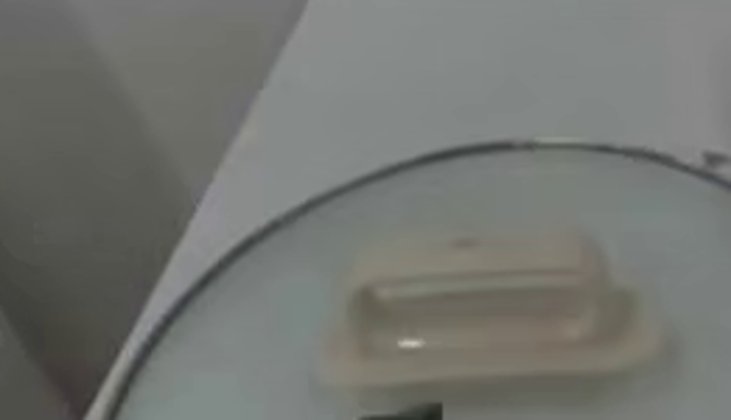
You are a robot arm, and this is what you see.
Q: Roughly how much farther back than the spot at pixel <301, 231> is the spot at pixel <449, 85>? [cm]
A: With the spot at pixel <301, 231> set to zero depth, the spot at pixel <449, 85> sits at 7.7 centimetres.
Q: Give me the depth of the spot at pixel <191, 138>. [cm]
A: The picture puts the spot at pixel <191, 138> at a depth of 80.7 centimetres.
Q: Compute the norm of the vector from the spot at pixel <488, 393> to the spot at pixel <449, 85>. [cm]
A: The 3D distance between the spot at pixel <488, 393> and the spot at pixel <449, 85> comes to 22.0 centimetres.
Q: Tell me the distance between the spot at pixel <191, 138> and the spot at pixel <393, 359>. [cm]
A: Between the spot at pixel <191, 138> and the spot at pixel <393, 359>, the distance is 52.1 centimetres.
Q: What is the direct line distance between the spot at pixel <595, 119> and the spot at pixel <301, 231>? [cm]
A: The real-world distance between the spot at pixel <595, 119> and the spot at pixel <301, 231> is approximately 15.4 centimetres.
